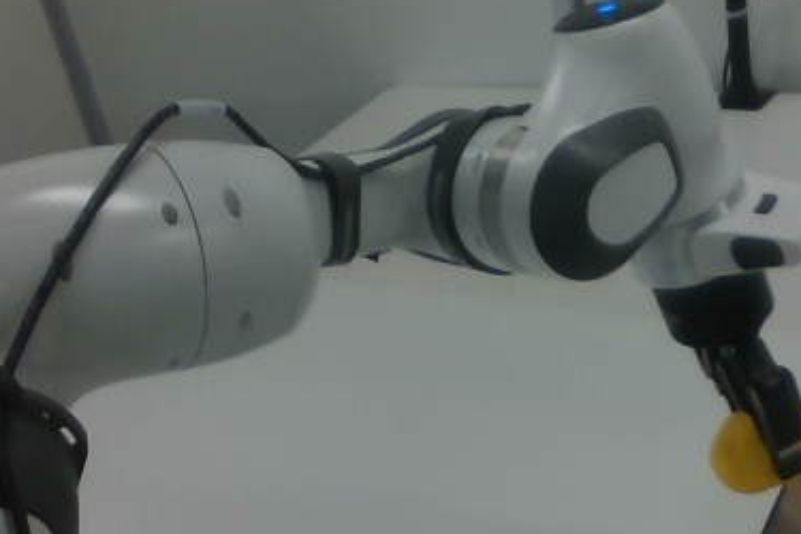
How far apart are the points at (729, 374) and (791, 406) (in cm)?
5.1
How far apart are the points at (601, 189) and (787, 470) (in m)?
0.29
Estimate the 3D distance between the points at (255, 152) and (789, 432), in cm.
42.9
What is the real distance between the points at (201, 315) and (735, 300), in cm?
38.8
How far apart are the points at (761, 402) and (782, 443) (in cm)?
4.4
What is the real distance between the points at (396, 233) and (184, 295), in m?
0.24
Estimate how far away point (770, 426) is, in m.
0.86
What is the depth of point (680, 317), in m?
0.85
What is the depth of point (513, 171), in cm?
73.5
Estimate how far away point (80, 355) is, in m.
0.56
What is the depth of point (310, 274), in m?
0.63
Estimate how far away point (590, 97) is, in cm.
74.0
